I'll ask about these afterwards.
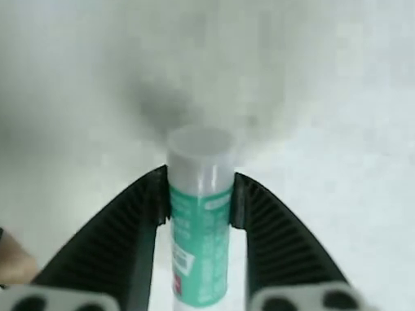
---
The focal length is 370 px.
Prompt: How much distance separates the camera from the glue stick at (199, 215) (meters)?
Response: 0.120 m

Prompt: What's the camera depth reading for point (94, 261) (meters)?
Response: 0.093 m

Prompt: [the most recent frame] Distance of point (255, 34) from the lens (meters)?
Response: 0.133 m

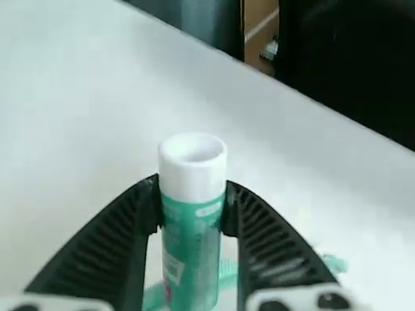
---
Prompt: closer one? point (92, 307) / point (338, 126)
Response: Point (92, 307)

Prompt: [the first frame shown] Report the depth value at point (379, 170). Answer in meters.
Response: 0.161 m

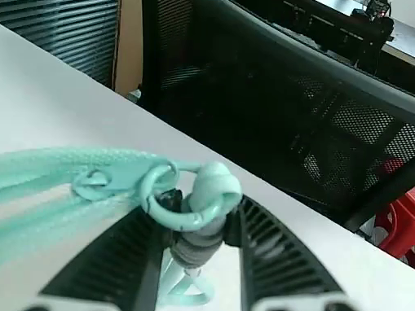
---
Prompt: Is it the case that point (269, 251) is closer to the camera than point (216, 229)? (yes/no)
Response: Yes

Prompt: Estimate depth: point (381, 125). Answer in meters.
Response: 0.499 m

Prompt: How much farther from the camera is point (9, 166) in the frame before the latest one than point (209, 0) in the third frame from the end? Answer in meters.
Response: 0.332 m

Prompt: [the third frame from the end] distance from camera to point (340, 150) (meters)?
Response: 0.156 m

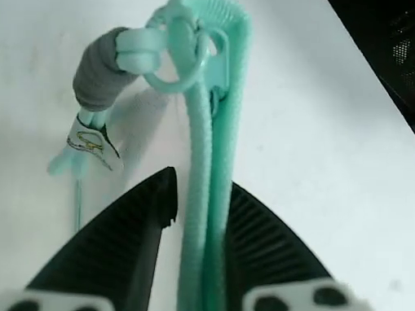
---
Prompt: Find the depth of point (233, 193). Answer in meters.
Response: 0.127 m

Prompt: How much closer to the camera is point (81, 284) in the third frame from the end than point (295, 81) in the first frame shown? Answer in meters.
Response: 0.055 m

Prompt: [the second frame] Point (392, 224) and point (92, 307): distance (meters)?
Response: 0.413 m

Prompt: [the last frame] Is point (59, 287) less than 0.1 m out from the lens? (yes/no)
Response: Yes

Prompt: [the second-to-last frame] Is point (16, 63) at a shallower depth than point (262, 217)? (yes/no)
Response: No

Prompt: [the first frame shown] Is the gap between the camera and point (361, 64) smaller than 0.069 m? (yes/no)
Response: No

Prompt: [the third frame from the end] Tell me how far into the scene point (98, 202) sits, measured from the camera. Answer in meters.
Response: 0.431 m

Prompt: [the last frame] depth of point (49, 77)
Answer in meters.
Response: 0.293 m

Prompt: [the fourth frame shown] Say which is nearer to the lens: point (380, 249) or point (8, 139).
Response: Point (8, 139)

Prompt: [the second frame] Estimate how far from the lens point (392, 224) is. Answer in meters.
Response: 0.416 m

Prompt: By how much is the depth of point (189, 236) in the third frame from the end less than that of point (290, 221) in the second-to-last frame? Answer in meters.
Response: 0.381 m

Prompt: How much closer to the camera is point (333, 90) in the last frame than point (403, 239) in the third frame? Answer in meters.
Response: 0.936 m

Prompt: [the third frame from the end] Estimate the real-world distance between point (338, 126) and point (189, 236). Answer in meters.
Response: 0.418 m

